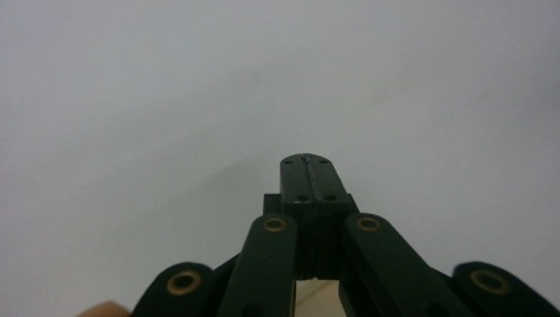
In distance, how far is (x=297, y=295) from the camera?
4.44 inches

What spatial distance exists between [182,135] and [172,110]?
17 millimetres

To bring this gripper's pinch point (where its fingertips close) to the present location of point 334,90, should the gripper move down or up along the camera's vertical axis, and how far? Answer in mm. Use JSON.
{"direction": "up", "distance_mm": 47}

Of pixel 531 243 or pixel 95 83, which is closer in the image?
pixel 531 243

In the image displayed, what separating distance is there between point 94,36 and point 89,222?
0.114 metres

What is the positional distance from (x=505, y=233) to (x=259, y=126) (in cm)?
12.9

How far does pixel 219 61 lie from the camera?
167 mm

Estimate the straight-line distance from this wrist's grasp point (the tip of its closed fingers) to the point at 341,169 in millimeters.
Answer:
36

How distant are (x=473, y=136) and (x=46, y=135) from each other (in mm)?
222

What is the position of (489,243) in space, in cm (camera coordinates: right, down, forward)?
(9.7, 3.9, 13.2)

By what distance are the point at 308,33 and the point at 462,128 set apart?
108mm

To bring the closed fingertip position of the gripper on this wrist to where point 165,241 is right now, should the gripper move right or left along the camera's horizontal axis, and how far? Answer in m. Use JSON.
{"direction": "left", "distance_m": 0.058}

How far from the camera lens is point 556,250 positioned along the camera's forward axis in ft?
0.436

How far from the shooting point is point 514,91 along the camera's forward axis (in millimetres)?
173

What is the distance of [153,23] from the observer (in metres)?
0.177

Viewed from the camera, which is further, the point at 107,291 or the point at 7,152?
the point at 7,152

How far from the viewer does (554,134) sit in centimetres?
16.2

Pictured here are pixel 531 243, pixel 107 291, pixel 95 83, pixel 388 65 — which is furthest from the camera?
pixel 388 65

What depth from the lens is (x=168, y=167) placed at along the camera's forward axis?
0.136 meters

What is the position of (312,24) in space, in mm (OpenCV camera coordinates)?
(21, -88, 186)

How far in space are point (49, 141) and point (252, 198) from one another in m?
0.102

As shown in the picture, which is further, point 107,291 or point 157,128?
point 157,128

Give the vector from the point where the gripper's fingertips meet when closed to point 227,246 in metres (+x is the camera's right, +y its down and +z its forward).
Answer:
(-0.032, 0.030, 0.009)

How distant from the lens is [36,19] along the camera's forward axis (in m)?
0.171

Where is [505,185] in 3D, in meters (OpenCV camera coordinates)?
(0.116, 0.014, 0.146)

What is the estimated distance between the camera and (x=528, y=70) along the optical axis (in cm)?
18.1

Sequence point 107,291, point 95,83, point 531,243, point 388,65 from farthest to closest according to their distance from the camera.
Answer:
point 388,65
point 95,83
point 531,243
point 107,291
